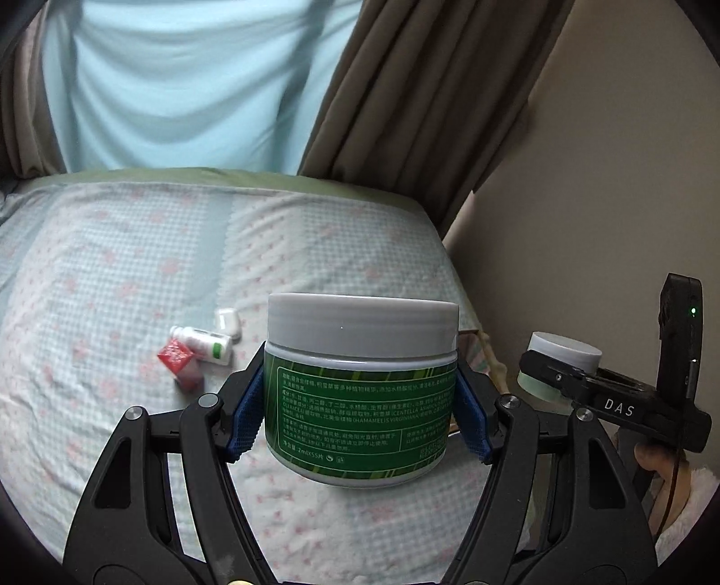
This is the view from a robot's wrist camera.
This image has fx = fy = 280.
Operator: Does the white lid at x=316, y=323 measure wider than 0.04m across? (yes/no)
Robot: no
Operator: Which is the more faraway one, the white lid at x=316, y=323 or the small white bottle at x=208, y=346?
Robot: The small white bottle, it's more distant.
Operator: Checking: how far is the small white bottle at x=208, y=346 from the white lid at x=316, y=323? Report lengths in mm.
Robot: Estimated: 372mm.
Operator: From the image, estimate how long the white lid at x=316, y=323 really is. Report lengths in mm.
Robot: I'd say 64mm.
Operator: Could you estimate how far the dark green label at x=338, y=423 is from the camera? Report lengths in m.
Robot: I'd say 0.074m.
